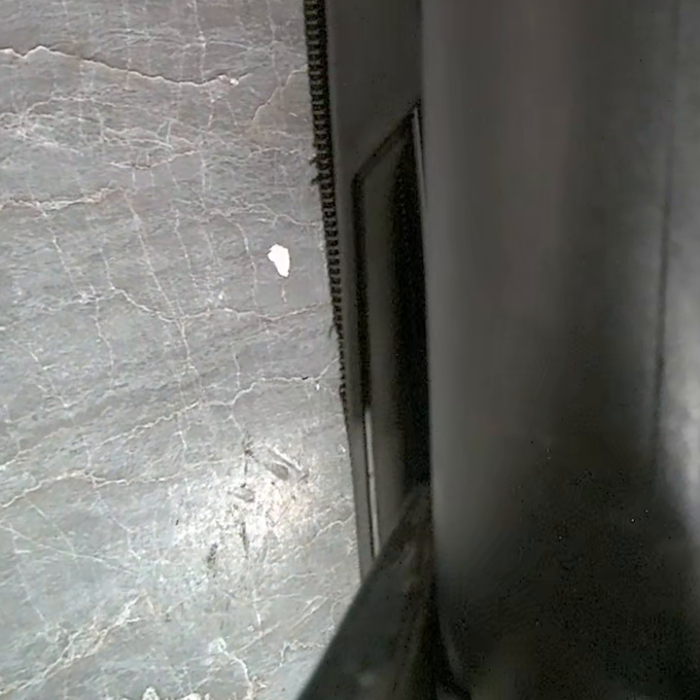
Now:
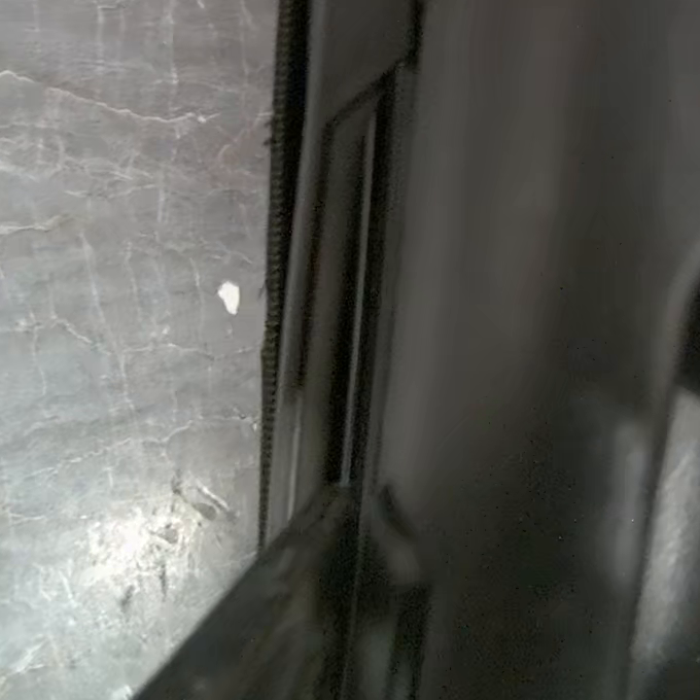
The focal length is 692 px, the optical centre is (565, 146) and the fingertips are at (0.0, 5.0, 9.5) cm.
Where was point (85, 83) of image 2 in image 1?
[117, 53]
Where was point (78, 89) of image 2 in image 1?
[110, 59]
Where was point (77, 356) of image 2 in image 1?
[139, 325]
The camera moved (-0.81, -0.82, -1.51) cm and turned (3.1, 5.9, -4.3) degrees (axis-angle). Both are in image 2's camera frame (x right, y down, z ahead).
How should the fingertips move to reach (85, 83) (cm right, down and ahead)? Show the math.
In image 1: (117, 53)
Lens distortion: small
Corrected for the turn = (117, 53) rotated by (-3.1, -5.9, 4.3) degrees = (20, 47)
Shift in x = 20 - 85 = -65 px
Pixels from centre = 20 - 565 = -545 px
Depth = (focal length * move right - pixels from centre * move ahead) / shift = (692 * (-0.81) - (-545) * (-1.51)) / (-65) = (-560.52 - 822.95) / (-65) = -1383.47 / (-65) = 21.3 cm
Right of the camera = (x - centre x) * depth / focal length = (85 - 565) * 21.3 / 692 = -14.8 cm
Down from the camera = (y - centre y) * depth / focal length = (83 - 146) * 21.3 / 692 = -1.9 cm
Offset = (right, down, depth) - fingertips = (-14.8, -1.9, 21.3) - (0.0, 5.0, 9.5) = (-14.8, -6.9, 11.8) cm
Is that point where the fingertips would close? no
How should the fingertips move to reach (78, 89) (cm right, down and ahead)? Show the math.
In image 1: (110, 59)
Lens distortion: small
Corrected for the turn = (110, 59) rotated by (-3.1, -5.9, 4.3) degrees = (11, 53)
Shift in x = 11 - 78 = -67 px
Pixels from centre = 11 - 565 = -554 px
Depth = (focal length * move right - pixels from centre * move ahead) / shift = (692 * (-0.81) - (-554) * (-1.51)) / (-67) = (-560.52 - 836.54) / (-67) = -1397.06 / (-67) = 20.9 cm
Right of the camera = (x - centre x) * depth / focal length = (78 - 565) * 20.9 / 692 = -14.7 cm
Down from the camera = (y - centre y) * depth / focal length = (89 - 146) * 20.9 / 692 = -1.7 cm
Offset = (right, down, depth) - fingertips = (-14.7, -1.7, 20.9) - (0.0, 5.0, 9.5) = (-14.7, -6.7, 11.4) cm
Is that point where the fingertips would close? no
